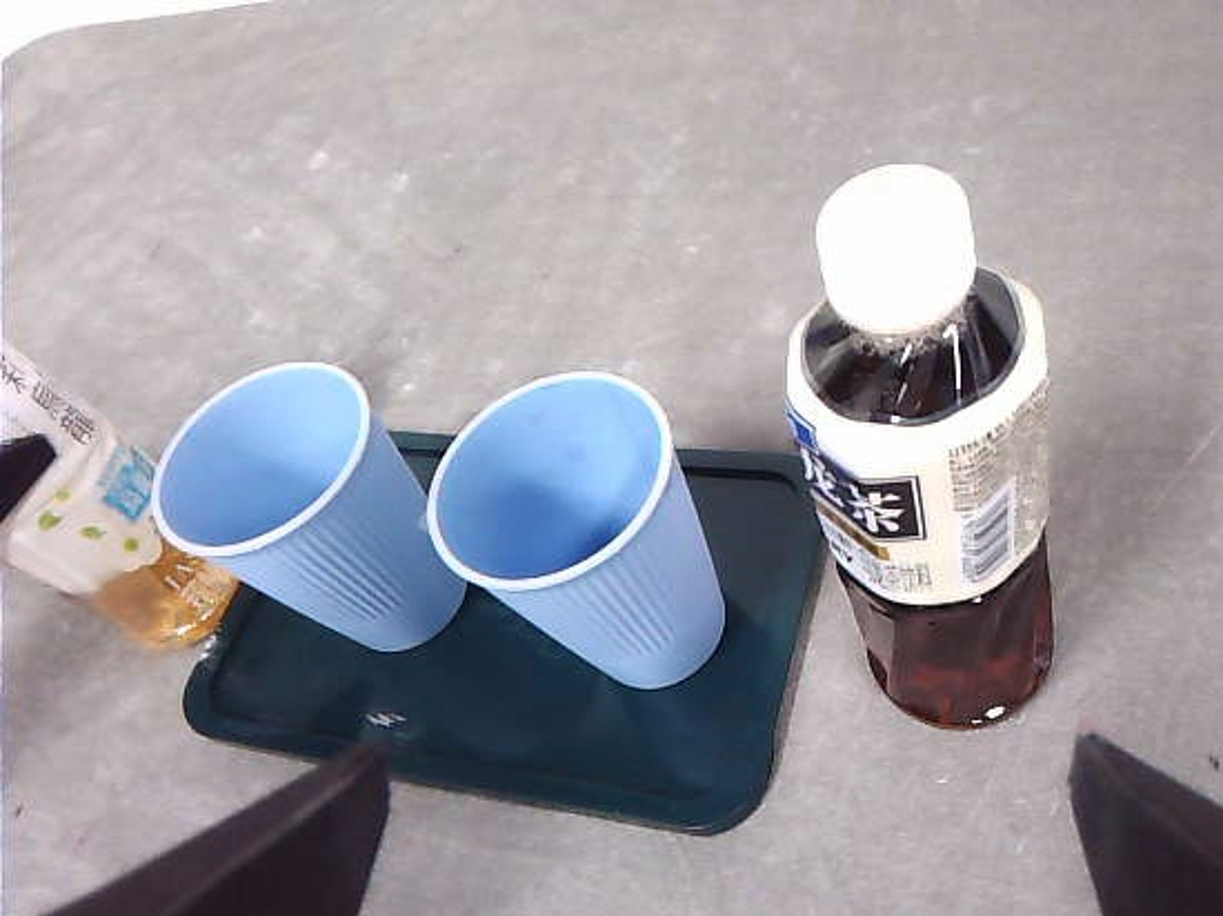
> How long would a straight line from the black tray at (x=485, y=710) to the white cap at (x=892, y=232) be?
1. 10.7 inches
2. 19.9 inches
1
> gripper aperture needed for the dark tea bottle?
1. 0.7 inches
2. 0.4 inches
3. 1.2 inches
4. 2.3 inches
4
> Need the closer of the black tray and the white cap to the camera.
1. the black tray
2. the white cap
2
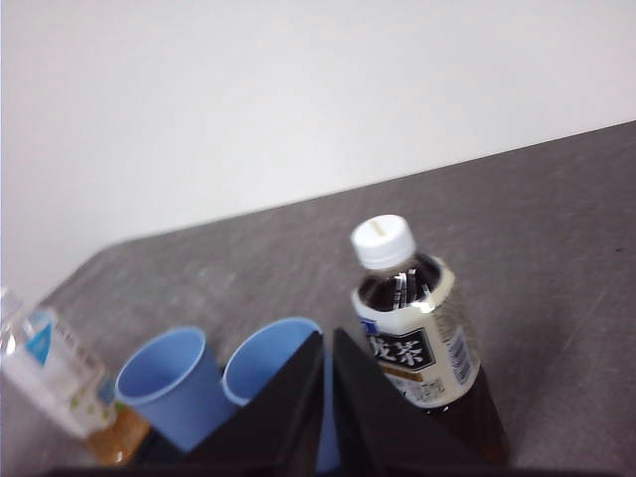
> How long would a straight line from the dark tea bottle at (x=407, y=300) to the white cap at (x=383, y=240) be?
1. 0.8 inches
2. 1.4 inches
2
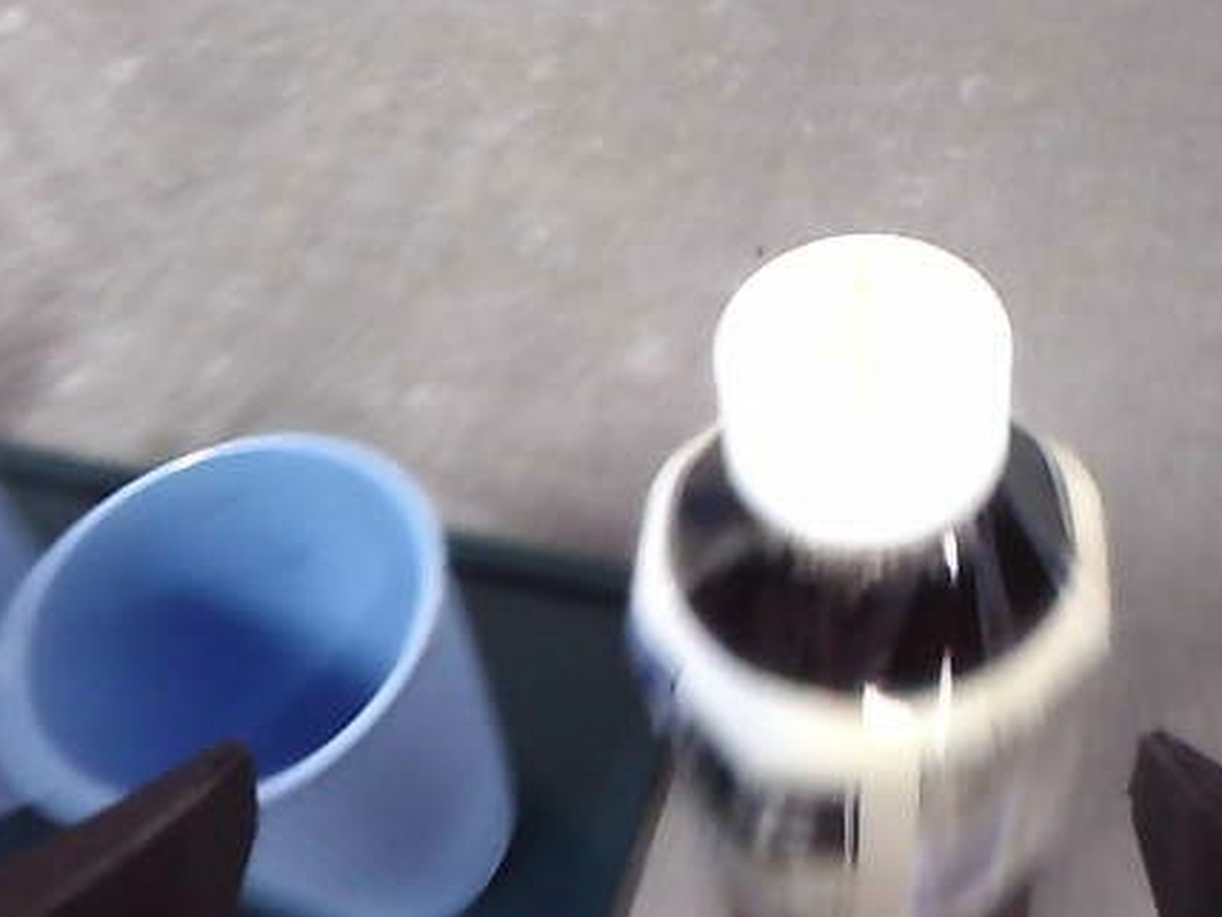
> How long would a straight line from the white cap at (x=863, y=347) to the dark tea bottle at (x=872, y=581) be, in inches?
1.0 inches.
